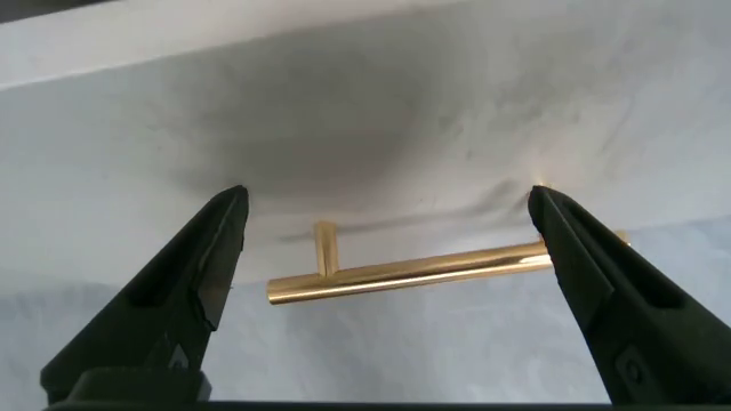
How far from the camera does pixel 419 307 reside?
574mm

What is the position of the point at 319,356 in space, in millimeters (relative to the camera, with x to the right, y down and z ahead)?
(-71, 237, 577)

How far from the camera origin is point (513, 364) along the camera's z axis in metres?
0.520

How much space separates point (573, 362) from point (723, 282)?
0.780 feet

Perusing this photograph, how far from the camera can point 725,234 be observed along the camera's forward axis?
1.756 feet

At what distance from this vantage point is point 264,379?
581 mm

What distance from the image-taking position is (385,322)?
576 mm

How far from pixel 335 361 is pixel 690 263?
53.8cm

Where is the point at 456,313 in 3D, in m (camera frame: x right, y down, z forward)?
(0.138, 0.165, 0.560)

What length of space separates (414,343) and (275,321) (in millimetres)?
229

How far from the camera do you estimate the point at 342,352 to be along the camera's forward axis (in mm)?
572

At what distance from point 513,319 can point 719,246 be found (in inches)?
12.28

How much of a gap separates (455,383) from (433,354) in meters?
0.047

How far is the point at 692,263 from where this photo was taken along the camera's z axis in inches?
20.79

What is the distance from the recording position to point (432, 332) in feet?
1.825

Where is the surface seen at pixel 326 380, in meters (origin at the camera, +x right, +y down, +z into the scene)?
(-0.058, 0.267, 0.560)

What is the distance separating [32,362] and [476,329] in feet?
2.595

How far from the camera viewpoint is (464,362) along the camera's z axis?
1.748 ft
